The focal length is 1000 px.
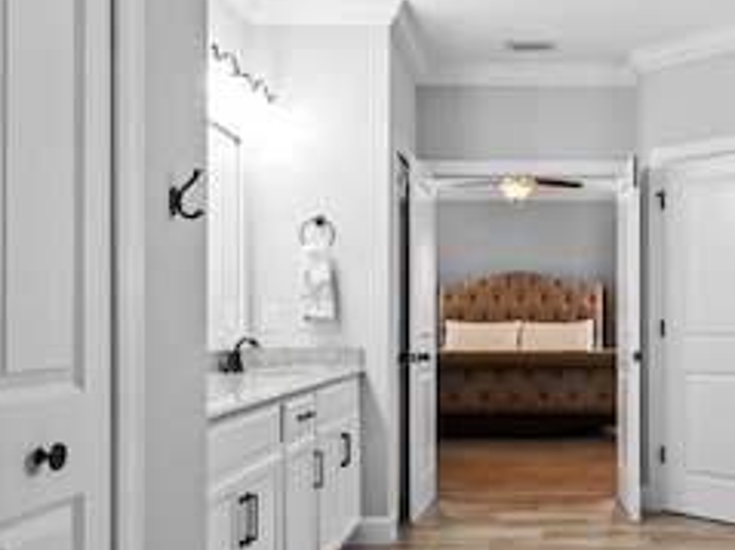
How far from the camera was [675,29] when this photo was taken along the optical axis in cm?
477

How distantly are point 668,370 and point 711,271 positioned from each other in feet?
1.90

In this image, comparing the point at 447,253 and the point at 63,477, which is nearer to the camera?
the point at 63,477

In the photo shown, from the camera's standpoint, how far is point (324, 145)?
4.62 metres

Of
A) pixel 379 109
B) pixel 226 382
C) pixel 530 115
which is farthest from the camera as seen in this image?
pixel 530 115

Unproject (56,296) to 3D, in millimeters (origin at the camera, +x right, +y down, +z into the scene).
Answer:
(-451, 35, 1599)

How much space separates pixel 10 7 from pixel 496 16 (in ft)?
11.5

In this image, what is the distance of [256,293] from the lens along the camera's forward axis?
462 centimetres

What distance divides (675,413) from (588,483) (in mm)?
1076

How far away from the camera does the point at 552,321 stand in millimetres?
9539

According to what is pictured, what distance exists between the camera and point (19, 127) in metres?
1.50

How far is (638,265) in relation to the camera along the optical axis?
4.98m

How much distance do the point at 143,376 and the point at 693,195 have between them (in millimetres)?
3796

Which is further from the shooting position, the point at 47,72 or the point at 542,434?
the point at 542,434

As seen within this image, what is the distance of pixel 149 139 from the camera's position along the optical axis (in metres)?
1.91

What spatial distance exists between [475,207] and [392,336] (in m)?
5.49

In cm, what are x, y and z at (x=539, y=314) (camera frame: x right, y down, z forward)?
(170, 39, 958)

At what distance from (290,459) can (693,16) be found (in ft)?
9.40

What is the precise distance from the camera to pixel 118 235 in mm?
1777

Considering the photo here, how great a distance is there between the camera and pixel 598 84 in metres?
5.50

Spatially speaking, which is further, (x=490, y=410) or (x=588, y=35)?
(x=490, y=410)

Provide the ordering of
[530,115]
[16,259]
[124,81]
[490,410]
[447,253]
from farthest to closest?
[447,253]
[490,410]
[530,115]
[124,81]
[16,259]

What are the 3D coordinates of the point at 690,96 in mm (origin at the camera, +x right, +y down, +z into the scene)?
(1680, -927, 5013)
